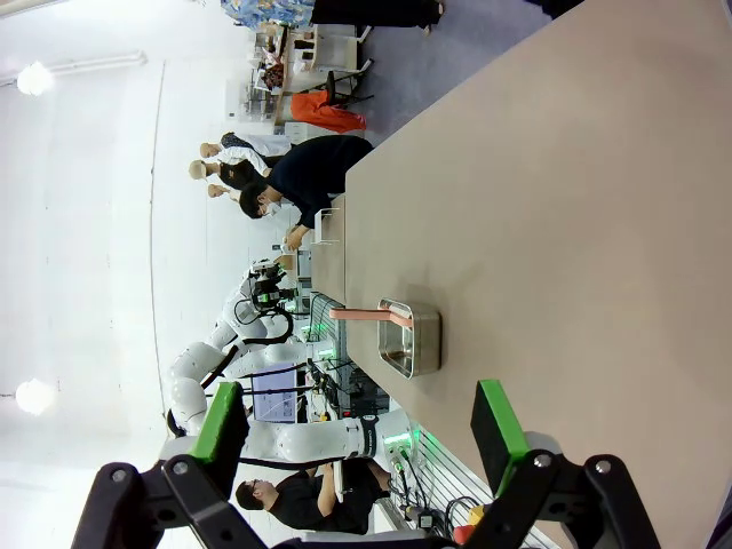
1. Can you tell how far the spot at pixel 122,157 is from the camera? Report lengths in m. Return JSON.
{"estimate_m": 3.76}
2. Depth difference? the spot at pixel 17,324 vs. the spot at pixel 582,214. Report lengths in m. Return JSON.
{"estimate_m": 3.06}
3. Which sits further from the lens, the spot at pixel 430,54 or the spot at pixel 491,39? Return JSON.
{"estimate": "spot at pixel 430,54"}
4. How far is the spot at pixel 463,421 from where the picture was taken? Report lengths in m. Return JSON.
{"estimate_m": 0.62}
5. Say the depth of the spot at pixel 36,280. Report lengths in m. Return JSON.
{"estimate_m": 3.52}
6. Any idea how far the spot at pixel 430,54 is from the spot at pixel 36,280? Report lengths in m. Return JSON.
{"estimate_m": 4.48}
